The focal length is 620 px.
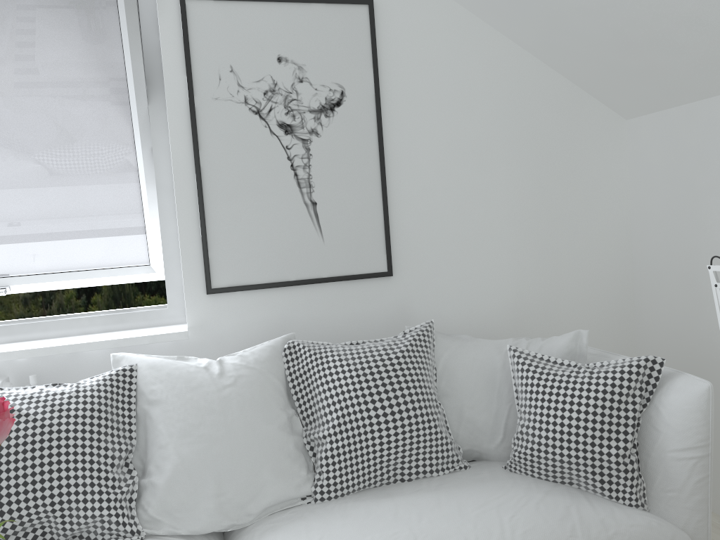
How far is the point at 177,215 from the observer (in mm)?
2244

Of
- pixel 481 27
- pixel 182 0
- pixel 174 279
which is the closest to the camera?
pixel 182 0

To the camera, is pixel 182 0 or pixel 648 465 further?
pixel 182 0

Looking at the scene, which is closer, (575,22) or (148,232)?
(575,22)

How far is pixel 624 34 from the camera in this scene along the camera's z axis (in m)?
2.21

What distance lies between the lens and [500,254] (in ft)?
8.59

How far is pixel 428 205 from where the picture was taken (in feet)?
8.25

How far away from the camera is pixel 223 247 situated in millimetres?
2286

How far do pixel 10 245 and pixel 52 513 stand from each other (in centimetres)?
127

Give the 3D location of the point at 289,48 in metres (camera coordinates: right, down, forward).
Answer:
(-0.26, -0.83, 2.32)

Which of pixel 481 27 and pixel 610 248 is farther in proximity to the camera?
pixel 610 248

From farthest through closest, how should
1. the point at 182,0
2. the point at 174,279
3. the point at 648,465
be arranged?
the point at 174,279
the point at 182,0
the point at 648,465

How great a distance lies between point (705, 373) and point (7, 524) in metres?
2.45

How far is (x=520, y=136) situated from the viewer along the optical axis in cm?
262

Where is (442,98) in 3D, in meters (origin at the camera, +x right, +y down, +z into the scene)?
(0.33, -0.69, 2.51)

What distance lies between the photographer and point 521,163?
2.62 m

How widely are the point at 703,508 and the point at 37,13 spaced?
2530 mm

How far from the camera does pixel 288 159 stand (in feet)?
7.68

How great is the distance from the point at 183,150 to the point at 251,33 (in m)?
0.50

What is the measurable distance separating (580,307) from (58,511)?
213 centimetres

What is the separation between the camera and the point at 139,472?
181 cm

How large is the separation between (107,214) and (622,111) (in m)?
2.22

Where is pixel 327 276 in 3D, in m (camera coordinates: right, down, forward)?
(-0.13, 0.03, 2.40)
